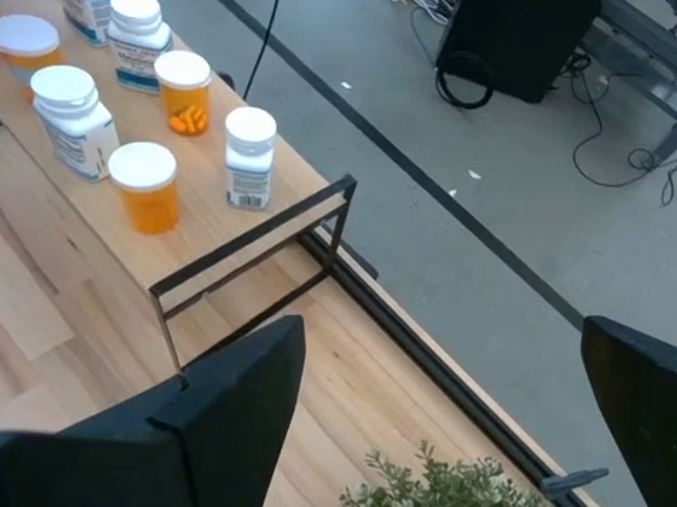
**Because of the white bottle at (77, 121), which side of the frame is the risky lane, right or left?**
left

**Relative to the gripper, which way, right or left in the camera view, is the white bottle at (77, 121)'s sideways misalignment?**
left

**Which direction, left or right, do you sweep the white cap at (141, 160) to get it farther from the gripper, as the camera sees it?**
left

